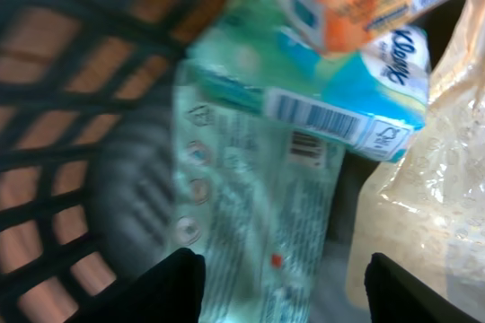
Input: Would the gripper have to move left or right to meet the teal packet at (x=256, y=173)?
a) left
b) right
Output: a
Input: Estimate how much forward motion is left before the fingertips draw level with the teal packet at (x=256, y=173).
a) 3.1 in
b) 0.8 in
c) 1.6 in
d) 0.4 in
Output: c
